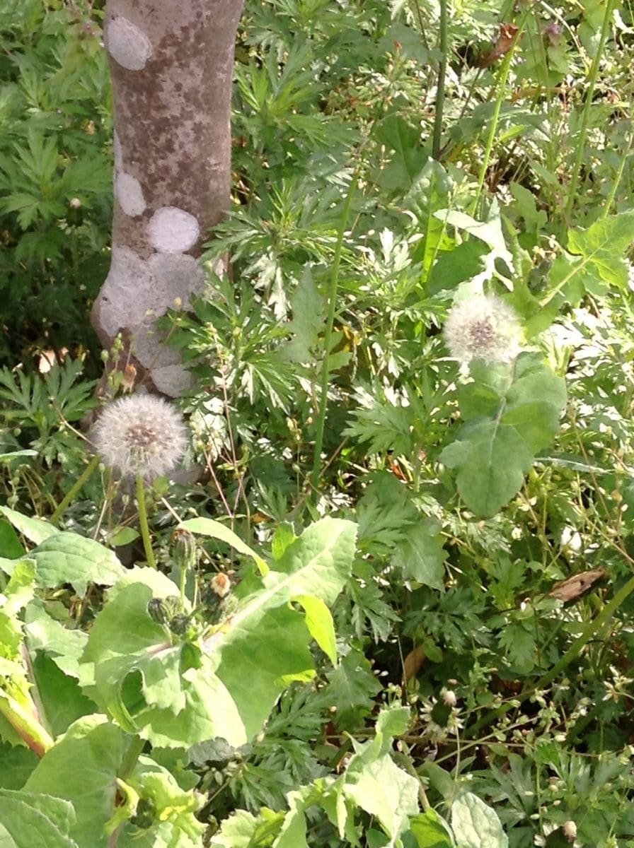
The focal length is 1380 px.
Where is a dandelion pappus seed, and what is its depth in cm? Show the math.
Location: (140, 436)
Edges: (94, 429), (186, 444)
Apparent size = sqrt((186 - 94)^2 + (444 - 429)^2) = 93 px
Physical size ≈ 4.6 cm
Distance from the camera = focal length * physical size / apparent size = 1380 * 4.6 / 93 = 68.3 cm
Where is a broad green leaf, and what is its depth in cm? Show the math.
Location: (154, 677)
Edges: (95, 620), (243, 743)
Apparent size = sqrt((243 - 95)^2 + (743 - 620)^2) = 192 px
Physical size ≈ 7.5 cm
Distance from the camera = focal length * physical size / apparent size = 1380 * 7.5 / 192 = 53.9 cm
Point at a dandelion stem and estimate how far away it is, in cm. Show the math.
Location: (144, 522)
Edges: (137, 474), (151, 567)
Apparent size = sqrt((151 - 137)^2 + (567 - 474)^2) = 94 px
Physical size ≈ 4.5 cm
Distance from the camera = focal length * physical size / apparent size = 1380 * 4.5 / 94 = 66.1 cm
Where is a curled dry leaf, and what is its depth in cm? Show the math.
Location: (577, 585)
Edges: (551, 597), (605, 571)
Apparent size = sqrt((605 - 551)^2 + (597 - 571)^2) = 60 px
Physical size ≈ 3.6 cm
Distance from the camera = focal length * physical size / apparent size = 1380 * 3.6 / 60 = 82.8 cm
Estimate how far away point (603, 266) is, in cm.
74.4
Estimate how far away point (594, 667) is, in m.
0.804
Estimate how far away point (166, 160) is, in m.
0.746
